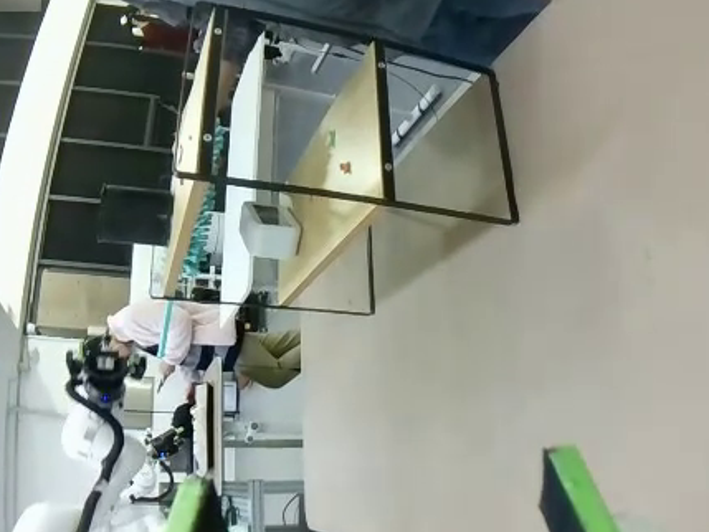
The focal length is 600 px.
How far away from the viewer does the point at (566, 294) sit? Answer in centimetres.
The depth is 54.4 cm.
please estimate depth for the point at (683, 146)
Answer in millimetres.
It's about 416 mm away.
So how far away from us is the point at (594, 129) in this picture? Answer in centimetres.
Maybe 51.0 cm.
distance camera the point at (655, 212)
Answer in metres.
I'd say 0.448 m.
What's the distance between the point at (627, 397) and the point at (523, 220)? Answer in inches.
Roughly 8.7 in.
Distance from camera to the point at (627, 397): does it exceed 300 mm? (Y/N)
Y
